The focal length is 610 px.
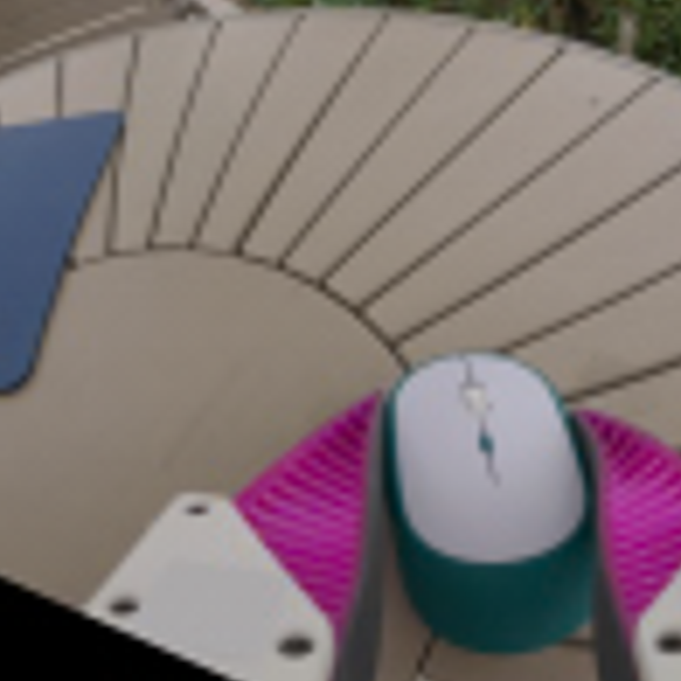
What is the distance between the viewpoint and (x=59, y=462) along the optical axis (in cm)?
21.5

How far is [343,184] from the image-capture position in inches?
11.63

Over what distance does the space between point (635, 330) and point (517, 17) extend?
60.49 inches

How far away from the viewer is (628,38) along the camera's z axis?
50.20 inches

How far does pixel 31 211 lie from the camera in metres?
0.30

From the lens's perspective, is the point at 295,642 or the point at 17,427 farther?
the point at 17,427

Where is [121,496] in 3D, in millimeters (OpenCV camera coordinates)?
(-81, 60, 206)

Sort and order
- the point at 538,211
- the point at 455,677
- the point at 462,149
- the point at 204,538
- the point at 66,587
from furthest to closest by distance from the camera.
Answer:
the point at 462,149, the point at 538,211, the point at 66,587, the point at 455,677, the point at 204,538

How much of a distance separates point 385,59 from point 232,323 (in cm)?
22.9

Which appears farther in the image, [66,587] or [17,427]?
[17,427]

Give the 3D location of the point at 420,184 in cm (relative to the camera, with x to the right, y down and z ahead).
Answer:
(3.9, -7.6, 29.0)

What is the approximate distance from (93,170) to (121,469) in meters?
0.18

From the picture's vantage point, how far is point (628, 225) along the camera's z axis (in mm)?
257

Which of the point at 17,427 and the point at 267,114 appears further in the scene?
the point at 267,114

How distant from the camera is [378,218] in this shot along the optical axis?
0.28 m

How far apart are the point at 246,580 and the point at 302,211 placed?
219 mm

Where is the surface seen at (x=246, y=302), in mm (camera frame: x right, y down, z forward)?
(-40, -15, 256)

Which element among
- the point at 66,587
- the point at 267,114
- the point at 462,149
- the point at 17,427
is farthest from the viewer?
the point at 267,114

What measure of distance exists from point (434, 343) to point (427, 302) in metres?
0.02

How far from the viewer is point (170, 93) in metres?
0.37

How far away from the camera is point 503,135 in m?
0.31

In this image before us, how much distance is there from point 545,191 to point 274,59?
0.22 meters

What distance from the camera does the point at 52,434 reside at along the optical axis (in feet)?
0.73
